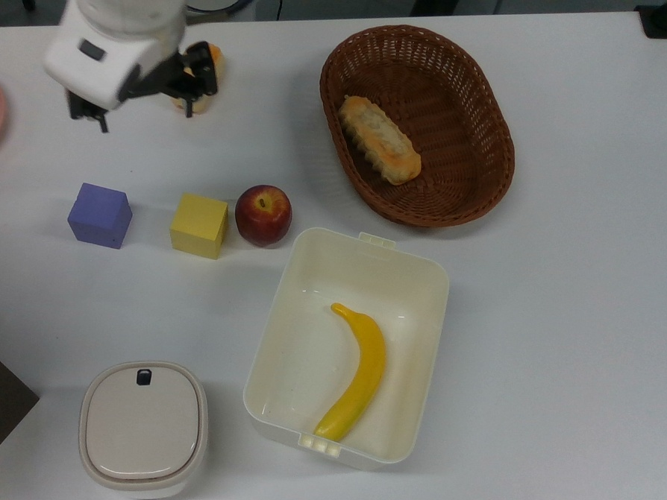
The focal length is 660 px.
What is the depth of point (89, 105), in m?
0.67
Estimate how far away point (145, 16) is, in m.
0.50
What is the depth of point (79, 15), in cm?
52.2
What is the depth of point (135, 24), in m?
0.51
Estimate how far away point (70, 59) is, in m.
0.52
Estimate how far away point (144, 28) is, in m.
0.51
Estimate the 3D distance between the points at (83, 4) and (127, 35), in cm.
3.8
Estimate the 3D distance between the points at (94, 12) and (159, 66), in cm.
8.8
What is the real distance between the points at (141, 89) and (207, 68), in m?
0.07
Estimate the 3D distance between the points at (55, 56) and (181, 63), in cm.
15.0
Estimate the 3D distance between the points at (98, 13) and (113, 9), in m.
0.02
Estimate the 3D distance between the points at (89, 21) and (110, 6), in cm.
3.7
